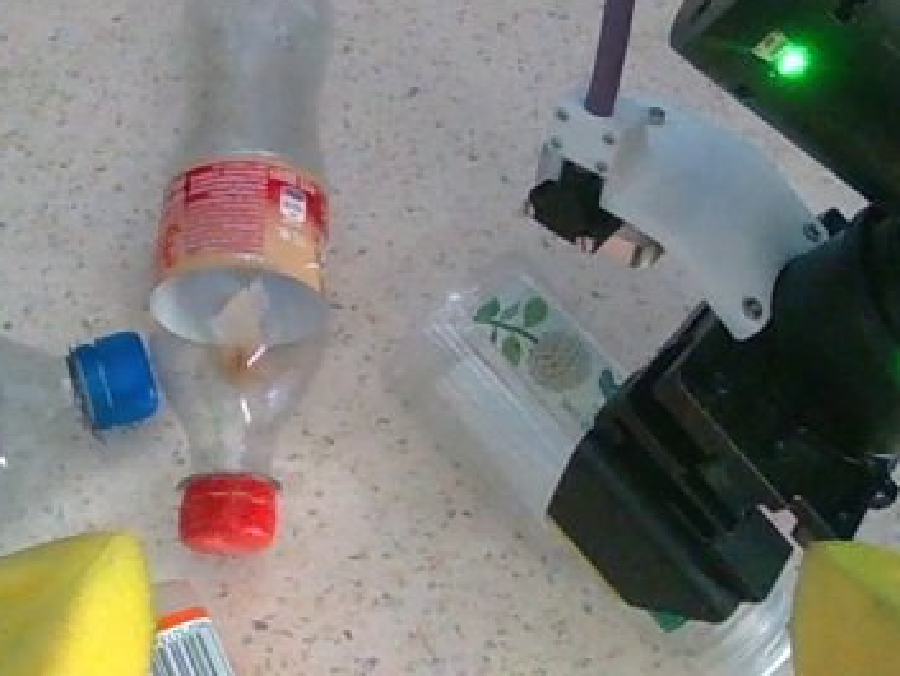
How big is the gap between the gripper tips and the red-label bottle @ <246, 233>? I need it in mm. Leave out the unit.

255

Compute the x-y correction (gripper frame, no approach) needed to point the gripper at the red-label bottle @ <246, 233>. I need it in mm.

77 left, then 81 down

